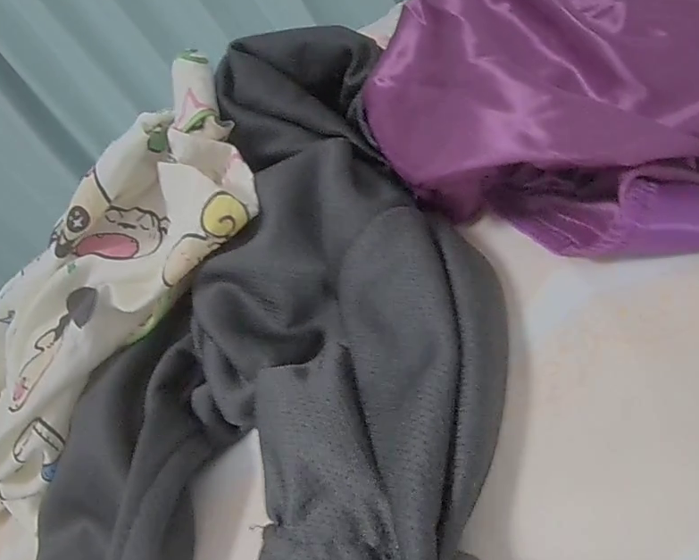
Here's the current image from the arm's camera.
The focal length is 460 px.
(1) Compared with point (414, 303), is point (488, 470) closer to the camera? True or false?
Solution: true
(2) What distance separates point (243, 401) from point (488, 470)?
Solution: 82 millimeters
(3) What's the camera depth reading for point (151, 337)?
Solution: 172 millimeters
(4) Depth estimate for point (243, 401), please.
Solution: 141 millimeters
(5) Depth estimate for point (599, 307), please.
Solution: 102 millimeters
